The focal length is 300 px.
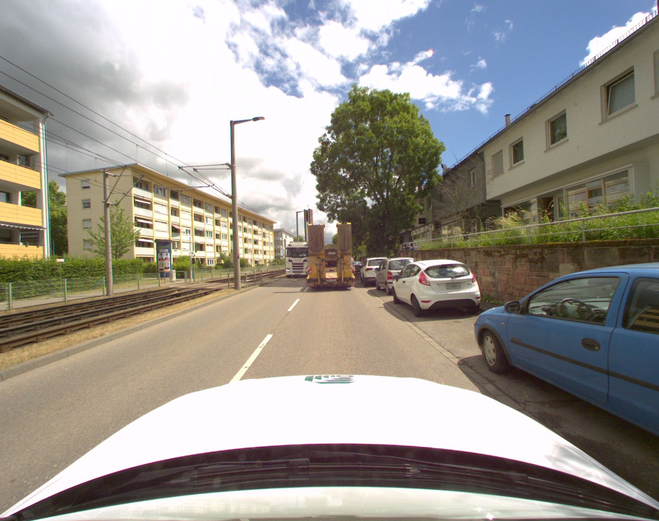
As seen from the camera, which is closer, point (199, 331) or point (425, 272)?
point (199, 331)

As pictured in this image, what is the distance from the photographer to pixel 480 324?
4259 millimetres

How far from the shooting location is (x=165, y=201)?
45.8 m

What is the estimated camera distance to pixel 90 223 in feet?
129

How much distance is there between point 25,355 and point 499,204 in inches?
831

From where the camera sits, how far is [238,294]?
14.7m

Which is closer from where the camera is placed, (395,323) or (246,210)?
(395,323)

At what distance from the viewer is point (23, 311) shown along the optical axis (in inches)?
485

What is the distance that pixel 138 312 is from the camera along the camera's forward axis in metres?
10.7

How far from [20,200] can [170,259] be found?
1171cm

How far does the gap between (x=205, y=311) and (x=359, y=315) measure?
4925 millimetres

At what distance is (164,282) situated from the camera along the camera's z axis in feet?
80.0

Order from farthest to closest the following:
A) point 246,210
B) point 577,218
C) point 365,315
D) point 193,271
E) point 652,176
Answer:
point 246,210, point 193,271, point 652,176, point 365,315, point 577,218

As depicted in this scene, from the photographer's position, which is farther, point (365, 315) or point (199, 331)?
point (365, 315)

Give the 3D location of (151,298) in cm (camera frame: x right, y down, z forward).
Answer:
(-981, 209, 1650)

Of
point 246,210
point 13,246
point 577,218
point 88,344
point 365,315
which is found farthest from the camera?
point 246,210

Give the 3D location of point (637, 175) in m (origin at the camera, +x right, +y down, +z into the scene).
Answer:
(10.21, -2.80, 10.17)

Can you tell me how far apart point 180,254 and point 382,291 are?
43304mm

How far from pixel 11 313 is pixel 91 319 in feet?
16.1

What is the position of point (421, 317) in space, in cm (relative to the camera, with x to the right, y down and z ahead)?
(241, 147, 795)

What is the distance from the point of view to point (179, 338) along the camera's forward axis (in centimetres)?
636

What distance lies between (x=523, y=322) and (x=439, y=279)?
427cm

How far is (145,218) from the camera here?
41193 mm
